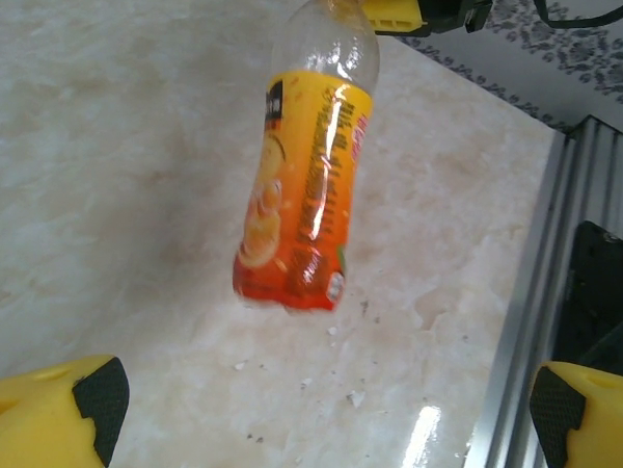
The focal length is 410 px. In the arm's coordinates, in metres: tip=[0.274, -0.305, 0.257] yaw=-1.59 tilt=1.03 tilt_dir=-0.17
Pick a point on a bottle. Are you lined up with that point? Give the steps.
Bottle: at (306, 190)
Going straight down, the gripper lands at: (243, 449)
Gap right in the picture: about 0.006 m
Gap up in the picture: about 0.103 m
Picture right, in the arm's axes = (cos(yaw), sin(yaw)) = (cos(-1.59), sin(-1.59)) = (-0.019, -1.000)
Picture up, in the arm's axes = (-sin(yaw), cos(yaw)) = (1.000, -0.019)
Move = gap right * picture right + gap up * picture up = 0.006 * (-0.019, -1.000) + 0.103 * (1.000, -0.019) = (0.103, -0.008) m
New position = tip + move = (0.274, -0.305) + (0.103, -0.008) = (0.377, -0.313) m
Length of the move = sqrt(0.103^2 + (-0.008)^2) = 0.103 m
Lined up (within 0.02 m)? 0.103 >= 0.02, so no
